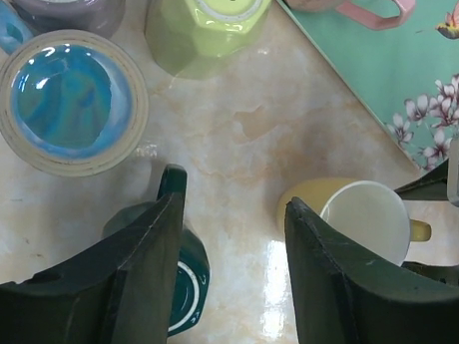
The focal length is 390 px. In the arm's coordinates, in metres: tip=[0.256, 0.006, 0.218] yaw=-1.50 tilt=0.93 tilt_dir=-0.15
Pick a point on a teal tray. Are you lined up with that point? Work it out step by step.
Teal tray: pixel (430, 87)
Spot straight below the gripper: (178, 189)
Offset right in the picture ≈ 0.276 m
Offset up in the picture ≈ 0.102 m
Picture right, in the arm's axes = (cos(yaw), sin(yaw)) = (cos(-1.50), sin(-1.50)) = (0.071, -0.997)
Picture up, in the arm's axes = (-sin(yaw), cos(yaw)) = (0.997, 0.071)
Move = offset right × picture right + offset up × picture up = 0.276 × (0.071, -0.997) + 0.102 × (0.997, 0.071) = (0.121, -0.268) m
Target = tip + move = (0.256, 0.006) + (0.121, -0.268) = (0.377, -0.262) m
Length of the move = √(0.121² + (-0.268)²) = 0.294 m
Lined up (within 0.02 m)? 0.294 ≥ 0.02, so no
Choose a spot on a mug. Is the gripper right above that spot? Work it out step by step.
Mug: pixel (364, 210)
Spot straight below the gripper: (178, 189)
Offset right in the picture ≈ 0.141 m
Offset up in the picture ≈ -0.018 m
Picture right, in the arm's axes = (cos(yaw), sin(yaw)) = (cos(-1.50), sin(-1.50)) = (0.071, -0.997)
Picture up, in the arm's axes = (-sin(yaw), cos(yaw)) = (0.997, 0.071)
Move = offset right × picture right + offset up × picture up = 0.141 × (0.071, -0.997) + (-0.018) × (0.997, 0.071) = (-0.008, -0.142) m
Target = tip + move = (0.256, 0.006) + (-0.008, -0.142) = (0.248, -0.136) m
Length of the move = √((-0.008)² + (-0.142)²) = 0.142 m
Lined up (within 0.02 m)? 0.142 ≥ 0.02, so no
